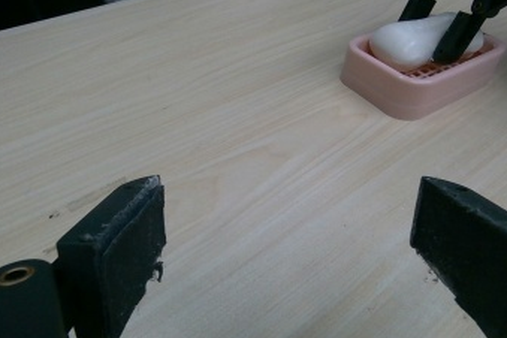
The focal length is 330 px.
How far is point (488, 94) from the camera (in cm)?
28.5
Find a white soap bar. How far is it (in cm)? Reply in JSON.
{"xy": [404, 42], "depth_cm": 25.5}
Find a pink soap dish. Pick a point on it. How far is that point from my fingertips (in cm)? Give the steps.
Where the fingertips would meet: pixel (288, 195), depth ≈ 11.4 cm
Pink soap dish: pixel (409, 94), depth ≈ 24.8 cm
Forward = object depth − fingertip depth = 24.8 − 11.4 = 13.4 cm
Right of the fingertips ≈ 10.4 cm
Down from the fingertips ≈ -6.8 cm
Straight-line distance = √(forward² + right² + down²) = √(13.4² + 10.4² + (-6.8)²) = 18.3 cm
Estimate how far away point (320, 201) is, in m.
0.211
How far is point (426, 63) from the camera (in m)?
0.263
